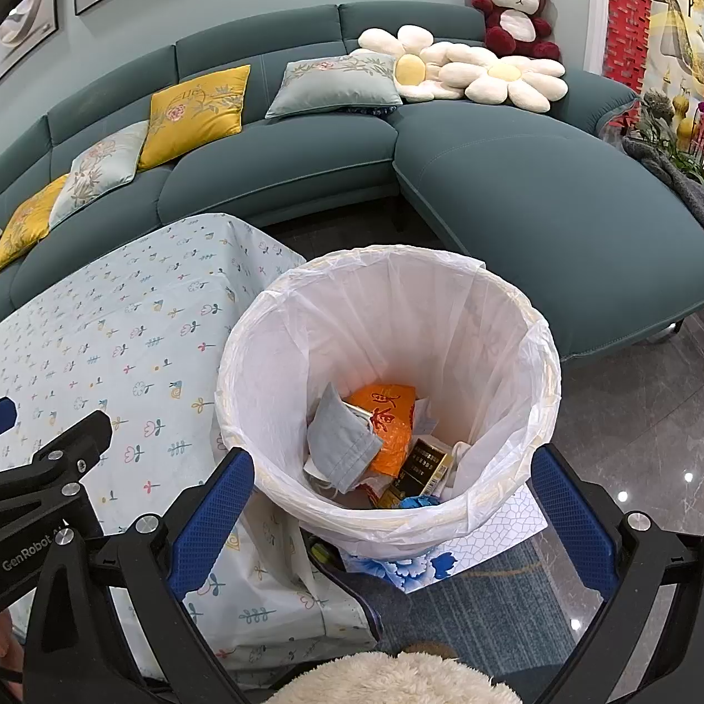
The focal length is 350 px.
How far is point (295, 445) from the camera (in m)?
0.335
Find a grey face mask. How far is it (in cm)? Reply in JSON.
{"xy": [338, 437], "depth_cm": 32.2}
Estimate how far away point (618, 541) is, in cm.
5.7
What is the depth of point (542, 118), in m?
0.847
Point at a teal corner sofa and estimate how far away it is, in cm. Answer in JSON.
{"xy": [530, 193], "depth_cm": 51.3}
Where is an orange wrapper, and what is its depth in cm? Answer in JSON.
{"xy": [385, 426], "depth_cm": 35.6}
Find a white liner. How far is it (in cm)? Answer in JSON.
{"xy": [502, 337], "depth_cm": 29.5}
